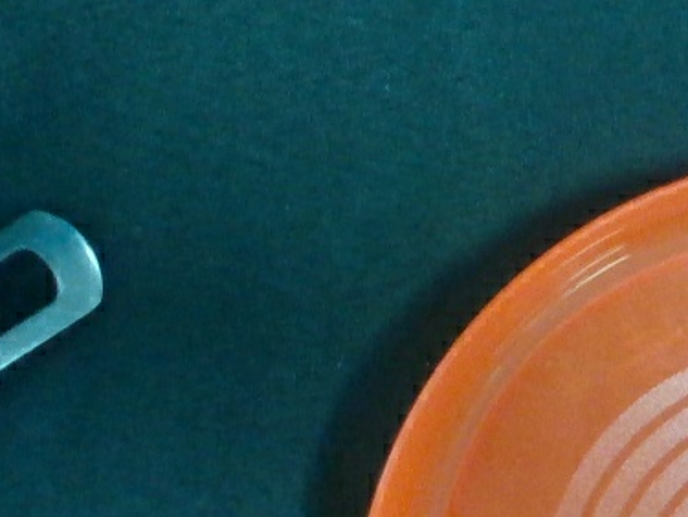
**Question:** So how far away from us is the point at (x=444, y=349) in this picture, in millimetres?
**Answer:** I'd say 228 millimetres.

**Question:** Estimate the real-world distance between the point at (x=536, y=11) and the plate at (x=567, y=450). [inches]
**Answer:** Roughly 3.5 inches in a straight line.

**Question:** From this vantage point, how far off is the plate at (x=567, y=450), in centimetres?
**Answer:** 22.5 centimetres.

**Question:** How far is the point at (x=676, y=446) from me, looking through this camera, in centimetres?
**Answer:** About 22.4 centimetres from the camera.

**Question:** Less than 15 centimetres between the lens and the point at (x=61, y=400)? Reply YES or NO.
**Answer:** NO.

